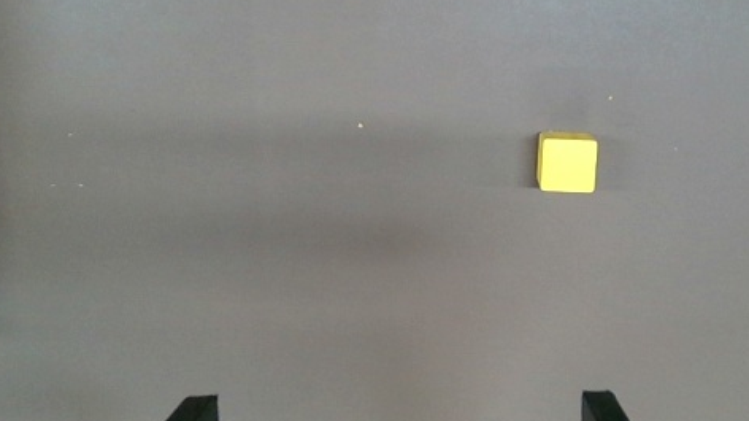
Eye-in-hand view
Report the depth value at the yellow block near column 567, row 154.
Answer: about 56.6 cm
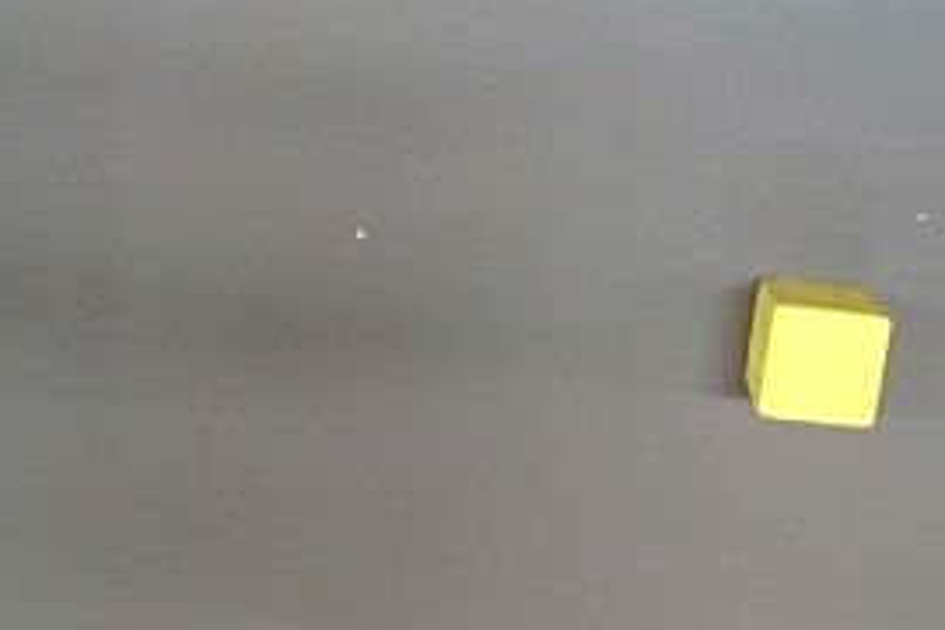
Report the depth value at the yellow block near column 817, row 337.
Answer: about 56.3 cm
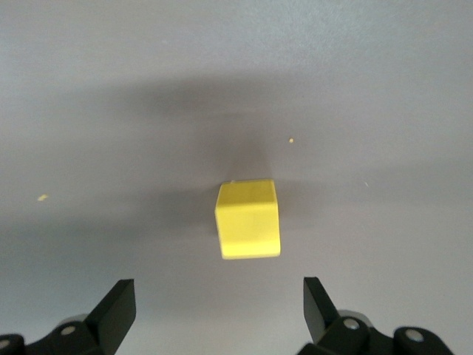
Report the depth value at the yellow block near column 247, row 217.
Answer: about 22.5 cm
